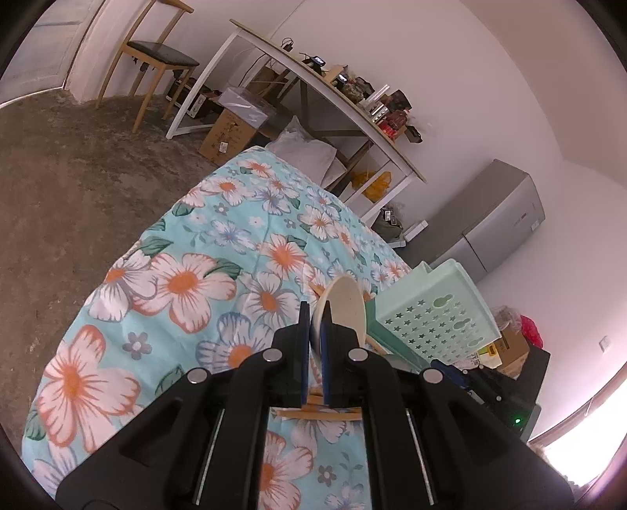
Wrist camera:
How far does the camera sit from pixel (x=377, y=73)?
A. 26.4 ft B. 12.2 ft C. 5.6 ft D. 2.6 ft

C

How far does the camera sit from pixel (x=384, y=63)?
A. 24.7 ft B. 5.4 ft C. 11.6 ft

B

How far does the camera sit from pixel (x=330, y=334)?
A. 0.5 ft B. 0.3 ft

B

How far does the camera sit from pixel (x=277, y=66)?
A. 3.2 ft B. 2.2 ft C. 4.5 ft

C

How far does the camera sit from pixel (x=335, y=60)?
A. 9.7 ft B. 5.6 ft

B

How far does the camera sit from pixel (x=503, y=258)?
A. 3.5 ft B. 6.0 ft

B

